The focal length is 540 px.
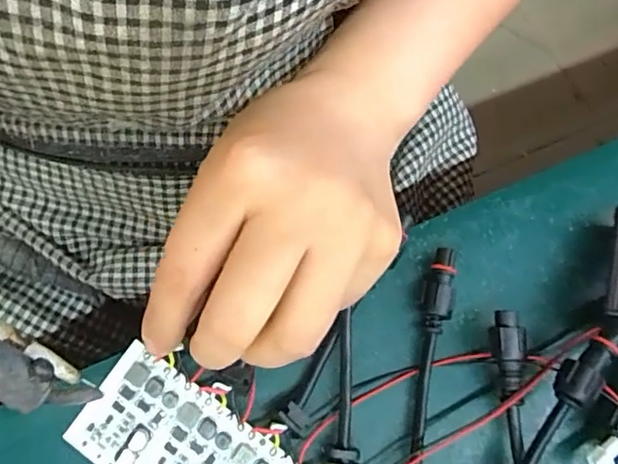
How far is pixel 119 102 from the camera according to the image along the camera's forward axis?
0.17 meters

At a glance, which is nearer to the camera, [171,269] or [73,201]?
[171,269]

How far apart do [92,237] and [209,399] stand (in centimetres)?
15.8

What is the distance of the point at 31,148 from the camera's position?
26.4cm

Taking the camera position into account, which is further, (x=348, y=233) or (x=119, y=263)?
(x=119, y=263)

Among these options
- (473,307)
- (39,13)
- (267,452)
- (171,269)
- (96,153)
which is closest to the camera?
(39,13)

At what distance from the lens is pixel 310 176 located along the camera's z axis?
0.511 ft

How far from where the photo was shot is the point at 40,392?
14.6cm

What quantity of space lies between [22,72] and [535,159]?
1177mm

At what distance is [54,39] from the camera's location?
0.14m

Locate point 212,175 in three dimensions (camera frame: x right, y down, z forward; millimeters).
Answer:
(-29, -17, 155)

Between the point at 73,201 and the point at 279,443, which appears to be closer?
the point at 279,443

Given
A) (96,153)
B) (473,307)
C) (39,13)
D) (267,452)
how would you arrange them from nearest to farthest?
(39,13), (267,452), (473,307), (96,153)

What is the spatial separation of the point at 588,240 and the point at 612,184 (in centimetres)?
3.2

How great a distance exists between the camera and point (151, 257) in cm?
30.4

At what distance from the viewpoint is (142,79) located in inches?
6.20

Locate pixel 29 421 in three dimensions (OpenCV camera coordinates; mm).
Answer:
(-101, 67, 191)

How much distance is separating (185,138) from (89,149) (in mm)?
50

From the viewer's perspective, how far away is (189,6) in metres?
0.13

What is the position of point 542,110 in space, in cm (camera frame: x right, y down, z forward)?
(48.7, -25.9, 116.1)

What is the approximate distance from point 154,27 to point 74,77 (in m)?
0.04

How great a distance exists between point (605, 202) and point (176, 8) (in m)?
0.20

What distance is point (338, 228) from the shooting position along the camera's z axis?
16.4cm
